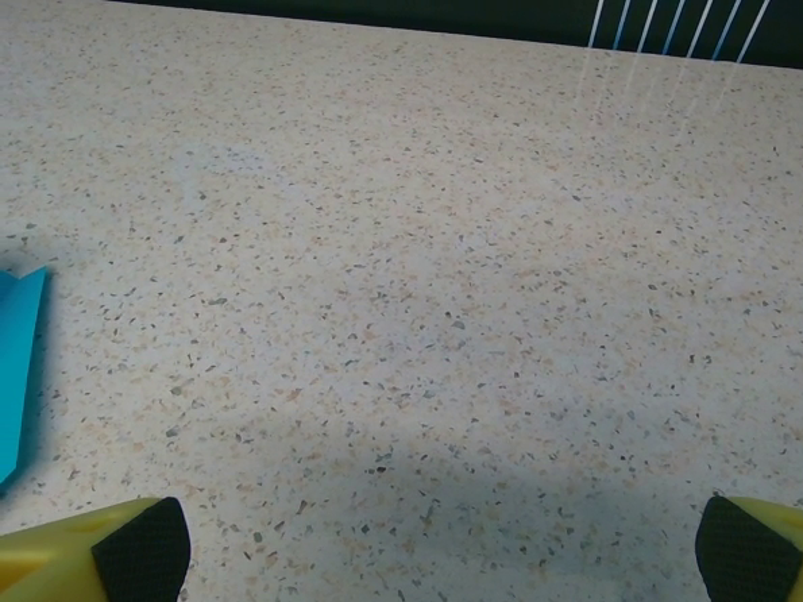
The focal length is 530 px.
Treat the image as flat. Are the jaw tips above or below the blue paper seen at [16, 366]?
below

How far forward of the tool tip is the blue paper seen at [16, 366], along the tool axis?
10.0 centimeters

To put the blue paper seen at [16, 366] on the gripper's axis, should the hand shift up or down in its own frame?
down

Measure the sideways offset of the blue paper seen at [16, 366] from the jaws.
15.8 centimeters left

